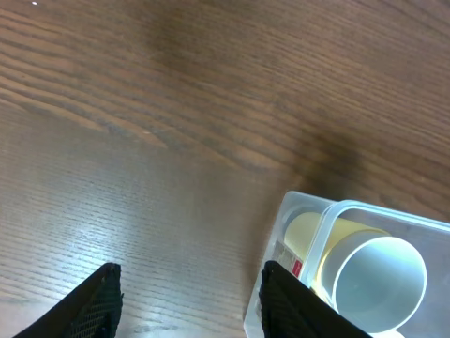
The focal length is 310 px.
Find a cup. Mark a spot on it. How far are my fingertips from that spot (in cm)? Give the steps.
Where the fingertips would meet: pixel (181, 277), depth ≈ 9.5 cm
Cup: pixel (374, 276), depth ≈ 25.3 cm
Forward = object depth − fingertip depth = 25.3 − 9.5 = 15.8 cm
Right of the fingertips ≈ 16.1 cm
Down from the fingertips ≈ 5.6 cm
Distance = √(forward² + right² + down²) = √(15.8² + 16.1² + 5.6²) = 23.2 cm
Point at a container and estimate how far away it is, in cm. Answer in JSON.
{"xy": [447, 315], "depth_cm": 36.9}
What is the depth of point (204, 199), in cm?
31.1
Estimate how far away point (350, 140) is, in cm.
32.3
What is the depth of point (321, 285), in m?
0.239
